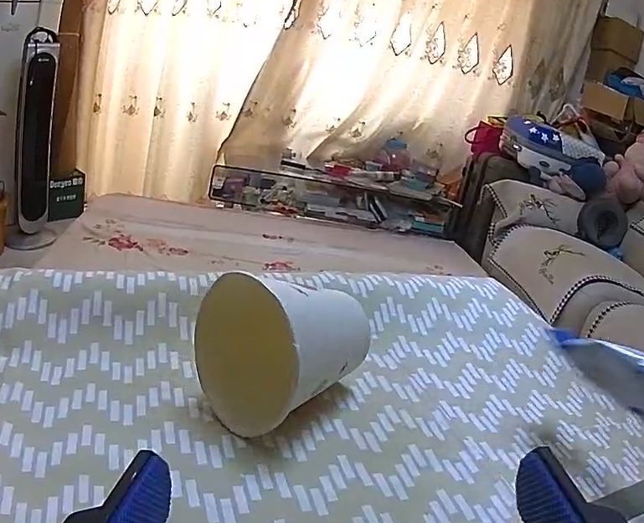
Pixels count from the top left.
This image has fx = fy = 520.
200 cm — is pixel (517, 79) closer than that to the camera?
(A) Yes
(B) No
(B) No
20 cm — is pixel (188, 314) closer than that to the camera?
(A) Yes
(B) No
(B) No
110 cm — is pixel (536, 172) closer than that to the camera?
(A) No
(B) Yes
(A) No
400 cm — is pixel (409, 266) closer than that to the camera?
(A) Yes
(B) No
(A) Yes
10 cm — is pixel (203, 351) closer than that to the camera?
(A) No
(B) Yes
(A) No
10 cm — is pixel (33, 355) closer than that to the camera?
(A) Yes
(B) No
(B) No
